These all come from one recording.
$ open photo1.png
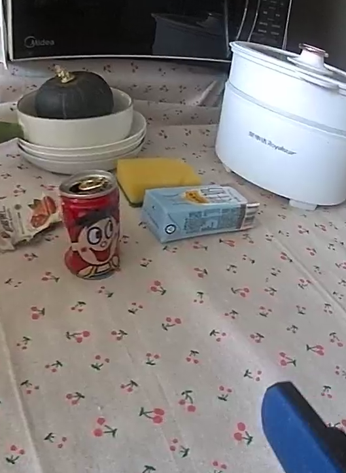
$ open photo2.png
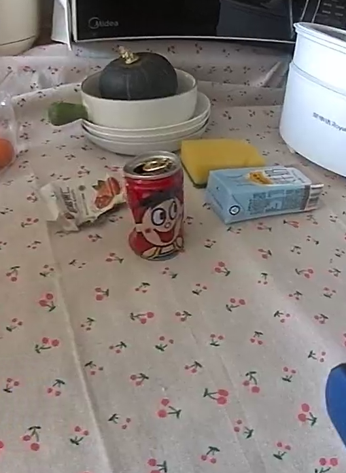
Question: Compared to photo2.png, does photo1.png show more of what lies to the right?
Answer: yes

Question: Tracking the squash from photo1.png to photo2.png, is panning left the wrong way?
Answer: yes

